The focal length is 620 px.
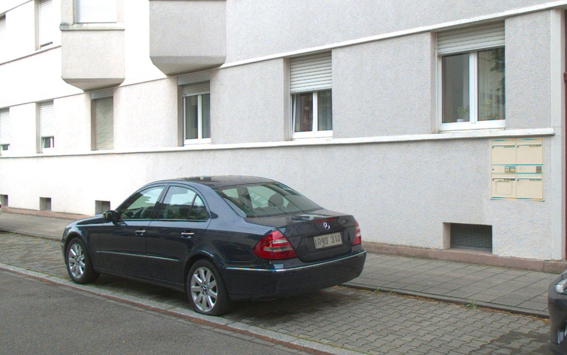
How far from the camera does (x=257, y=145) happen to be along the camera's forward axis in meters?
12.2

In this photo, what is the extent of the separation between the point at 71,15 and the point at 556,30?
1189cm

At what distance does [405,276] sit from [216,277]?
2.85 metres

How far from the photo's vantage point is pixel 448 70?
33.0ft

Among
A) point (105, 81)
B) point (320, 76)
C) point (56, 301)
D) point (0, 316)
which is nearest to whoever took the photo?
point (0, 316)

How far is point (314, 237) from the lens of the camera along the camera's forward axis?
651 cm

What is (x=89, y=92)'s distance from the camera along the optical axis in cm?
1685

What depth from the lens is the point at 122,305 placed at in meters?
7.61

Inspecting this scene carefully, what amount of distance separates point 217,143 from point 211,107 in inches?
29.4

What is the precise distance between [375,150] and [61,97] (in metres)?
11.3

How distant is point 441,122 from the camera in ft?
31.2

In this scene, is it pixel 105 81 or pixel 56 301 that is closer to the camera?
pixel 56 301

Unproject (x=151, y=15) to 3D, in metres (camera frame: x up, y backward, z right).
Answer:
(3.19, -12.85, -2.75)

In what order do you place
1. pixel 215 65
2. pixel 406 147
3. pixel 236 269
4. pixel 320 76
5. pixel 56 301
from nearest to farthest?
pixel 236 269
pixel 56 301
pixel 406 147
pixel 320 76
pixel 215 65

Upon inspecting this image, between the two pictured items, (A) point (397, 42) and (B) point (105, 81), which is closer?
(A) point (397, 42)

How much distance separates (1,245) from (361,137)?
8385mm

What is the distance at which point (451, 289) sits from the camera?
293 inches

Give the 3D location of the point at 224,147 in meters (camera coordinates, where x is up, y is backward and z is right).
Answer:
(0.60, -12.91, -1.21)

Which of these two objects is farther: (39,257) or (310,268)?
(39,257)

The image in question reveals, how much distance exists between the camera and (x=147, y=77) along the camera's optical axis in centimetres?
1491

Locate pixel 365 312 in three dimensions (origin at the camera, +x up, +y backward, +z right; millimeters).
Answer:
(-1397, -6708, 890)

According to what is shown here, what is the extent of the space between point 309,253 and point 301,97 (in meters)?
6.13

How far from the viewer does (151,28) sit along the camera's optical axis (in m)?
12.8
